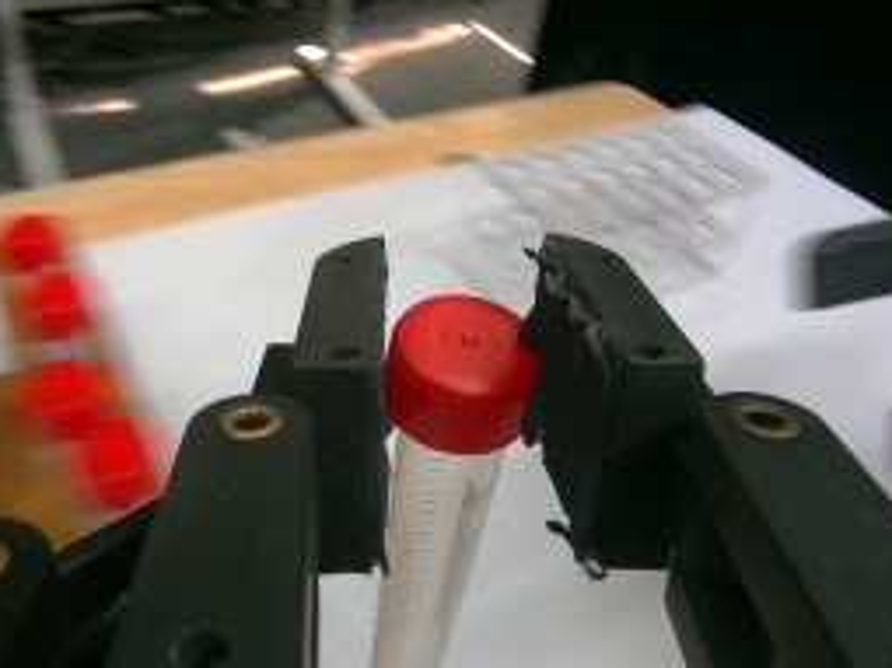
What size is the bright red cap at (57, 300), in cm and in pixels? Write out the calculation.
Real span ≈ 1.8 cm
Edge pixels: (57, 274), (57, 337)
Span in pixels = 337 − 274 = 63 px
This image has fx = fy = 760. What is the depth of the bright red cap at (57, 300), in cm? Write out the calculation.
Distance from the camera = focal length × real span / span in pixels = 760 × 1.8 / 63 = 21.7 cm
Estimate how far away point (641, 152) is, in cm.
45.0
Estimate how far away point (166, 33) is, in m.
2.10
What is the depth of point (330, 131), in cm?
180.5
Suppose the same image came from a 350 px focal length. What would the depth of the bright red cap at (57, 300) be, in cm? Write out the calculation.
Distance from the camera = focal length × real span / span in pixels = 350 × 1.8 / 63 = 10.0 cm
